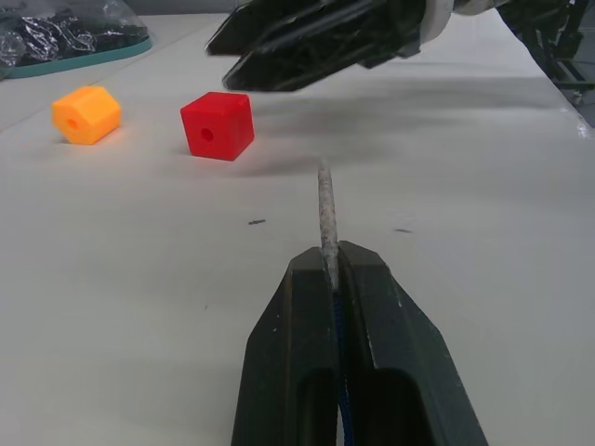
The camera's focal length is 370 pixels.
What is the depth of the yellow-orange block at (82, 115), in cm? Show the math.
Real span ≈ 3.9 cm
Opposite edges: (60, 132), (111, 96)
Apparent span = sqrt((111 - 60)^2 + (132 - 96)^2) = 62 px
Distance = focal length * real span / apparent span = 370 * 3.9 / 62 = 23.3 cm
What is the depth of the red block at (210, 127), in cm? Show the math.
Real span ≈ 3.7 cm
Opposite edges: (185, 131), (252, 121)
Apparent span = sqrt((252 - 185)^2 + (131 - 121)^2) = 68 px
Distance = focal length * real span / apparent span = 370 * 3.7 / 68 = 20.1 cm
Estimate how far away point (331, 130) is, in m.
0.228
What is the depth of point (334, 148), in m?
0.210
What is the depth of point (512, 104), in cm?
24.2
